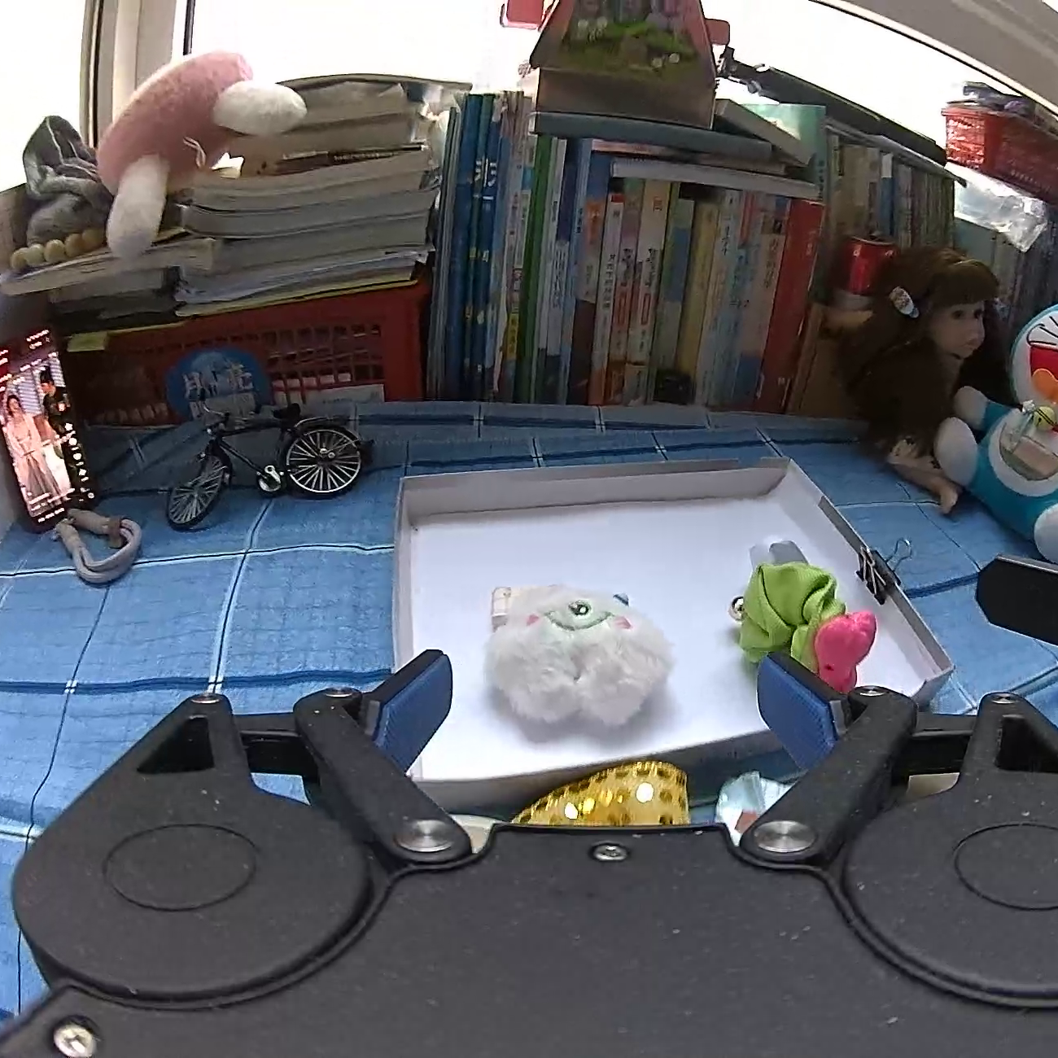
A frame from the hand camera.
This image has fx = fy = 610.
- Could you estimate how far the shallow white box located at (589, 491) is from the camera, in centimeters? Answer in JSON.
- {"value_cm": 44.1}
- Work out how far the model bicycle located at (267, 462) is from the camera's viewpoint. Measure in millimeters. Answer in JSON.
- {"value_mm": 426}
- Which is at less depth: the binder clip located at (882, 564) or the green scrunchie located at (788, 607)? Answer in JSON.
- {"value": "green scrunchie"}
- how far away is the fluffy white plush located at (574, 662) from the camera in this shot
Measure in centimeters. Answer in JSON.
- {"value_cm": 29.3}
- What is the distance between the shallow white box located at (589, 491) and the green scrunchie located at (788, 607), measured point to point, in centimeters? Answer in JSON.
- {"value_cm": 18.4}
